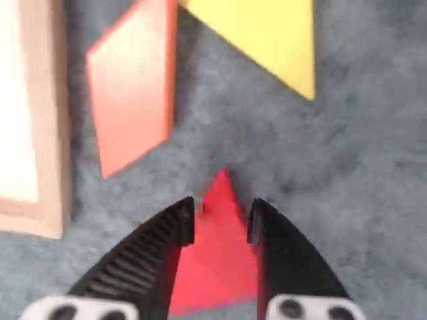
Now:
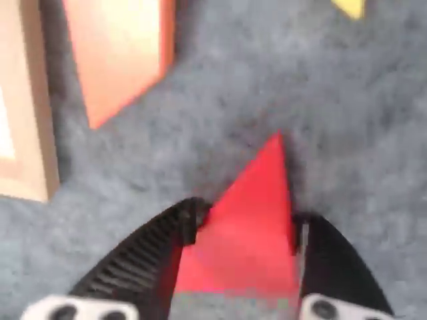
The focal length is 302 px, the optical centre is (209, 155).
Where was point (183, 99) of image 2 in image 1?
[179, 152]
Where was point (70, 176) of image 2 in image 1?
[82, 216]
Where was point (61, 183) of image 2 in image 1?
[73, 222]
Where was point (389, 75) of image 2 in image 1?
[338, 135]
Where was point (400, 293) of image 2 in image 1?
[369, 314]
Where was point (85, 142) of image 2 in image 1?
[97, 186]
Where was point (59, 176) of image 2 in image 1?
[71, 217]
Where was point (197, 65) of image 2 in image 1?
[191, 127]
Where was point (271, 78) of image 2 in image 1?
[249, 137]
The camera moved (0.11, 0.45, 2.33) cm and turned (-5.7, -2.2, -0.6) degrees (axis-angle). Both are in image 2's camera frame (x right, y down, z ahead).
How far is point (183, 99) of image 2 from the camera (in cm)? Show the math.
Match in image 1: (179, 152)
Lens distortion: small
Corrected for the turn = (179, 152) rotated by (5.7, 2.2, 0.6) degrees = (191, 122)
Parallax in y = 122 - 99 = 23 px
Pixels from centre = 122 - 155 = -33 px
Depth = (focal length · move down - pixels from centre · move ahead) / parallax = (302 · 0.45 - (-33) · 2.33) / 23 = (135.9 - (-76.89)) / 23 = 212.79 / 23 = 9.3 cm
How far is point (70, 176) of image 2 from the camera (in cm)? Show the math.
Match in image 1: (82, 216)
Lens distortion: small
Corrected for the turn = (82, 216) rotated by (5.7, 2.2, 0.6) degrees = (97, 183)
Parallax in x = 97 - 70 = 27 px
Pixels from centre = 97 - 209 = -112 px
Depth = (focal length · move right - pixels from centre · move ahead) / parallax = (302 · 0.11 - (-112) · 2.33) / 27 = (33.22 - (-260.96)) / 27 = 294.18 / 27 = 10.9 cm
